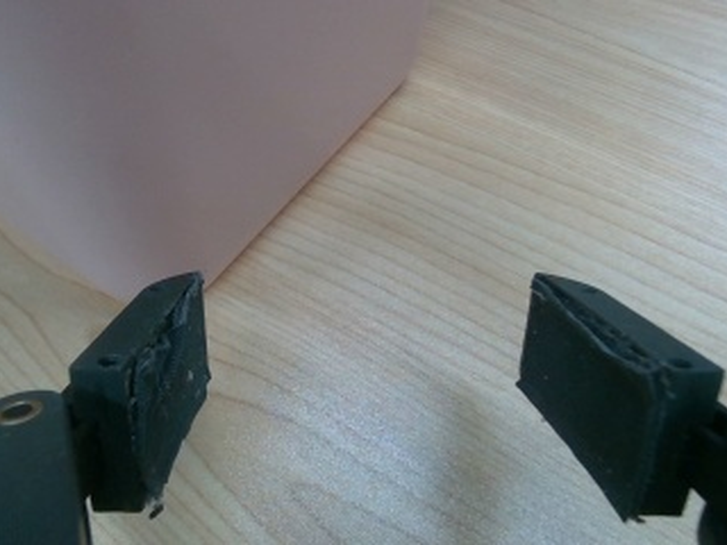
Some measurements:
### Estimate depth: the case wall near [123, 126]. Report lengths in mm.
87 mm

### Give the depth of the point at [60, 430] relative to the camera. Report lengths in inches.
2.2 in

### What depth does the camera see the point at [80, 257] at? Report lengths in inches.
3.9 in

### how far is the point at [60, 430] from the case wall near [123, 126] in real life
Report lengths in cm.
5.7 cm

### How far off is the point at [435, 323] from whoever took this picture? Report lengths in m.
0.139 m

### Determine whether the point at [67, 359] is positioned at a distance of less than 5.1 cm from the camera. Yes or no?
no

